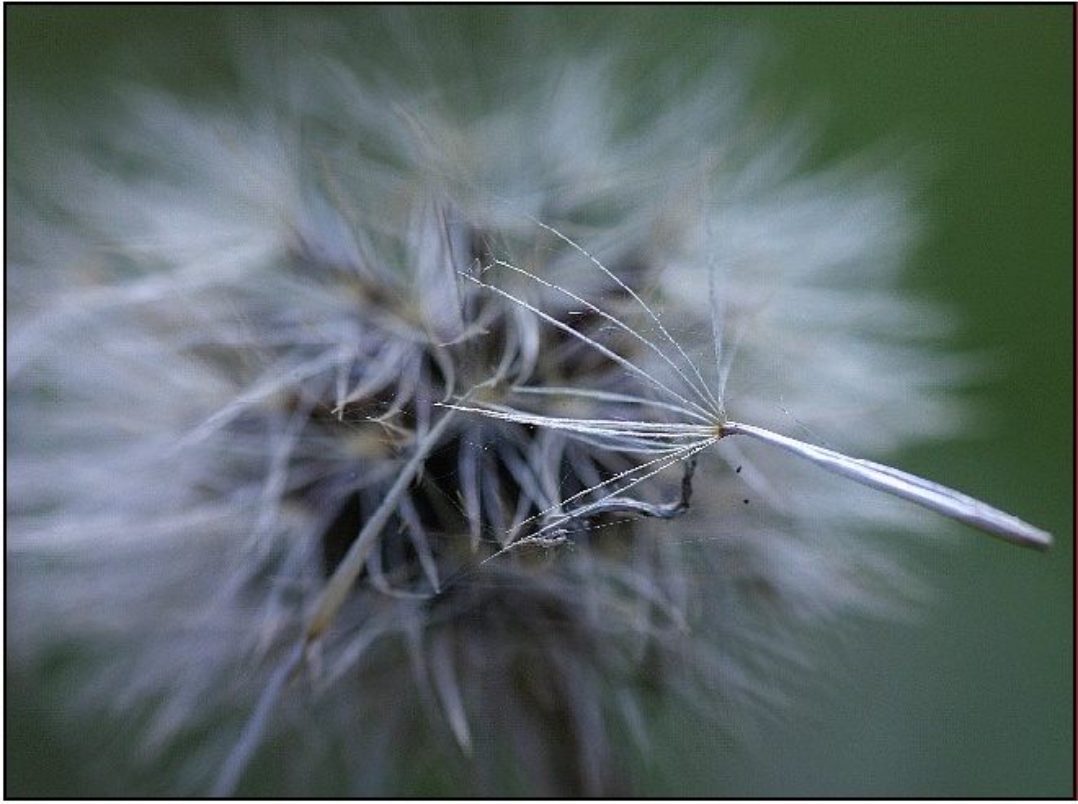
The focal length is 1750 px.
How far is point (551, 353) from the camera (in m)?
0.040
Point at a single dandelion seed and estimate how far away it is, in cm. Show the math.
Location: (722, 428)
Endpoints: (467, 276), (1046, 546)
Size in pixels = sqrt((1046 - 467)^2 + (546 - 276)^2) = 639 px
Actual size ≈ 1.2 cm
Distance from the camera = focal length * actual size / size in pixels = 1750 * 1.2 / 639 = 3.3 cm
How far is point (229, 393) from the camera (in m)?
0.043
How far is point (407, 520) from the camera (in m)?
0.039
